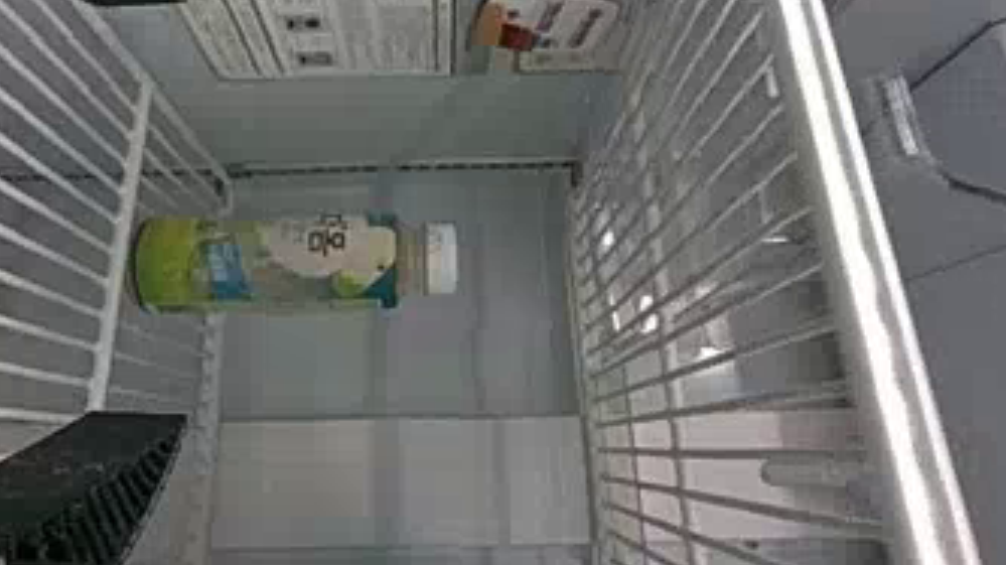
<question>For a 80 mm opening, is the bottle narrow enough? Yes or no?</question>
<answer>yes</answer>
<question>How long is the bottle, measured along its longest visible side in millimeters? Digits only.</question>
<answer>175</answer>
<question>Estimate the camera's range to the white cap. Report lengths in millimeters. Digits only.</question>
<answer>368</answer>
